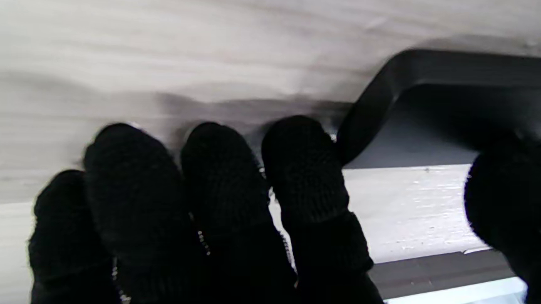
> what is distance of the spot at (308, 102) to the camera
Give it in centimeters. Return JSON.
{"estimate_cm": 8.5}
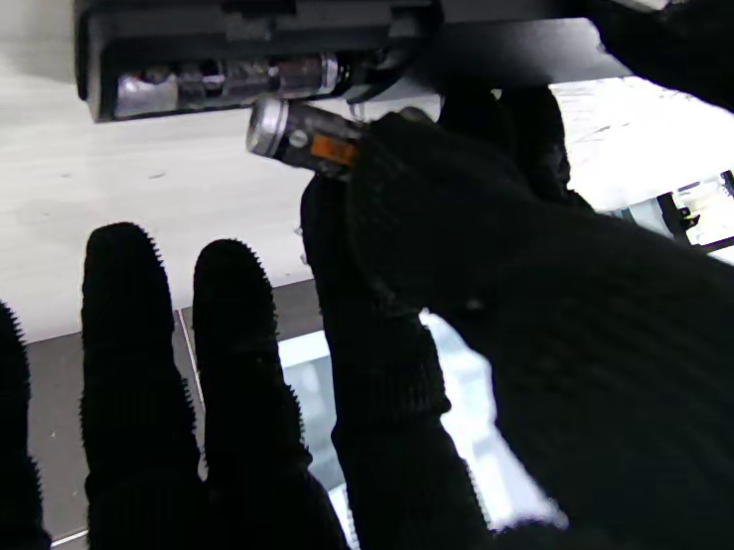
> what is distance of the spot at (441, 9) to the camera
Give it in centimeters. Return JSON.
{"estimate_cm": 9.2}
